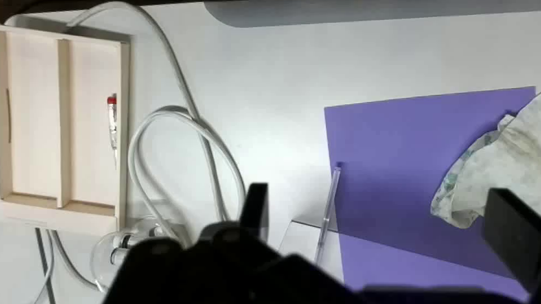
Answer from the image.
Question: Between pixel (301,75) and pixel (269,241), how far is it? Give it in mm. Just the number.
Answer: 247

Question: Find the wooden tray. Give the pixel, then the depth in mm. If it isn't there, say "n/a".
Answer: (63,126), 612 mm

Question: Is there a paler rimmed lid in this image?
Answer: No

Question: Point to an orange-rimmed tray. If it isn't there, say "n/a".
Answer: n/a

